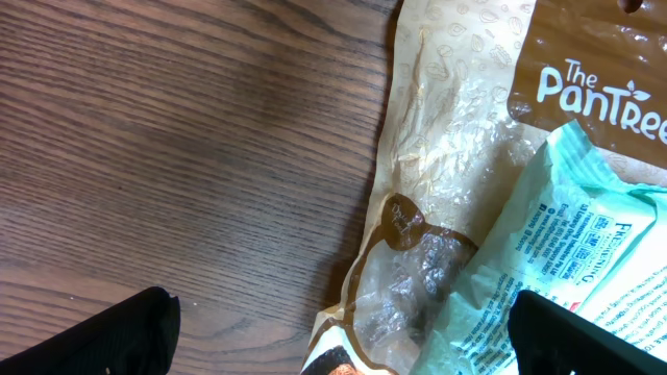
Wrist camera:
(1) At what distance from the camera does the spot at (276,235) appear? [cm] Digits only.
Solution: 16.6
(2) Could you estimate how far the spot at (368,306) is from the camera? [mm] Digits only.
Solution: 151
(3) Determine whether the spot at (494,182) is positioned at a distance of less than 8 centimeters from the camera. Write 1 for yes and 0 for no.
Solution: 0
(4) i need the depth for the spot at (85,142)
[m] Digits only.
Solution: 0.154
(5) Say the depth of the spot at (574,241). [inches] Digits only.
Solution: 3.6
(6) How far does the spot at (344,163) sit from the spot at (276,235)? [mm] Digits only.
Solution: 50
